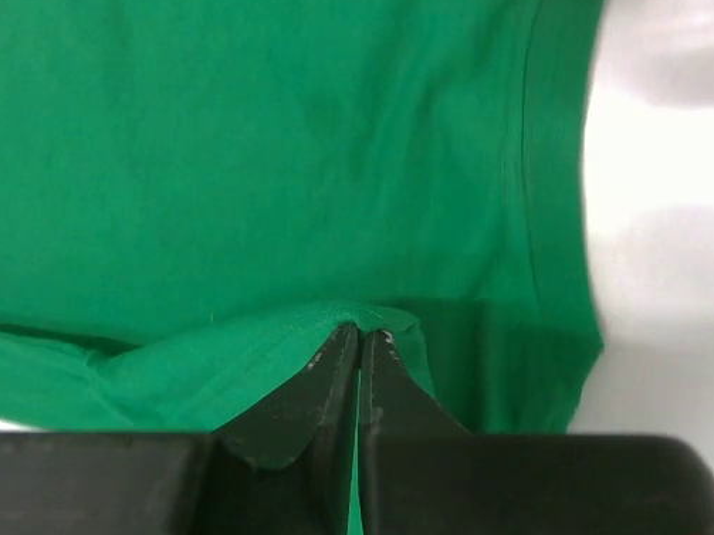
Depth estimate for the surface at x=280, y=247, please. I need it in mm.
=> 246 mm
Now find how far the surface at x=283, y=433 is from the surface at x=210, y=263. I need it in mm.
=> 199 mm
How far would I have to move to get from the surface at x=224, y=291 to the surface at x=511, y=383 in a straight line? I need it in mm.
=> 139 mm
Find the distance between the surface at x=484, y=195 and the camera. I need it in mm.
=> 198 mm
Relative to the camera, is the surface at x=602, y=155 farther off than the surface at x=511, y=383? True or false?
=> false
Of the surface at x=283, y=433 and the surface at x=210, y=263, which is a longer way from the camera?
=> the surface at x=210, y=263
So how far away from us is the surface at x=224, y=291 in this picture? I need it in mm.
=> 267 mm
